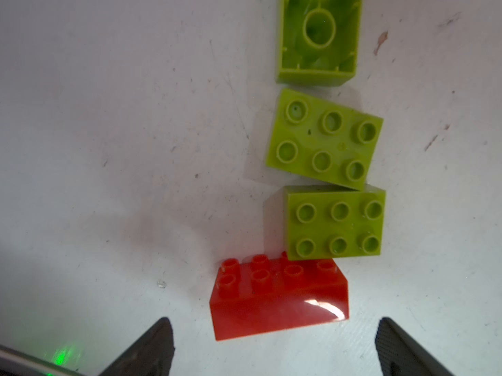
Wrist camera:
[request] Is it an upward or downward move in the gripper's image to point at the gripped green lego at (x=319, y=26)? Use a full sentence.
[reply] For the jaws to point directly at the gripped green lego at (x=319, y=26), the camera frame direction is up.
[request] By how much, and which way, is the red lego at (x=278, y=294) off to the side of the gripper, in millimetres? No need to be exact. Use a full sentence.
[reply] Measured left/right from the fingertips, the red lego at (x=278, y=294) sits 3 mm to the right.
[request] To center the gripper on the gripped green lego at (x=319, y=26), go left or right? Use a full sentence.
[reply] Measured against the claw, the gripped green lego at (x=319, y=26) lies right.
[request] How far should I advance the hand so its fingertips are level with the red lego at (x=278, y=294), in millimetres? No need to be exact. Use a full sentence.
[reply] The axial distance from the jaws to the red lego at (x=278, y=294) is 13 mm.
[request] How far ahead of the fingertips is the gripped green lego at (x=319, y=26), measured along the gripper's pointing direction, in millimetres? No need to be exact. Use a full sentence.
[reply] Along where the gripper points, the separation between its tips and the gripped green lego at (x=319, y=26) is 52 mm.
